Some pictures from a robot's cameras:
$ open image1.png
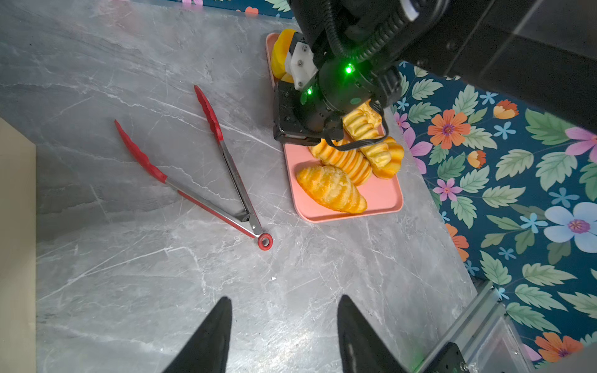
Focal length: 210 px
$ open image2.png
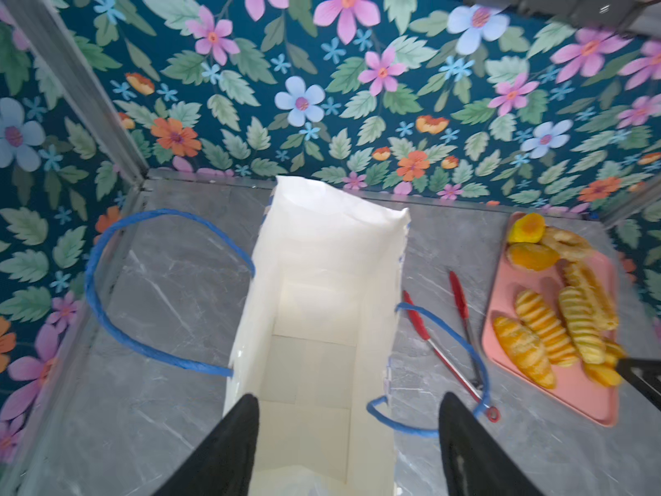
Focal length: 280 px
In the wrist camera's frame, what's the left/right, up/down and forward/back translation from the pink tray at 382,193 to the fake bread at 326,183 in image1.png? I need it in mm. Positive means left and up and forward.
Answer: (139, 18, -99)
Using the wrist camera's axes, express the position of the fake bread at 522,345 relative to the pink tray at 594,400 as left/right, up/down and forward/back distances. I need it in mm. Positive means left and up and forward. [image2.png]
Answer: (147, 102, -16)
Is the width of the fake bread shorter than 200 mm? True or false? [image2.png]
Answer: true
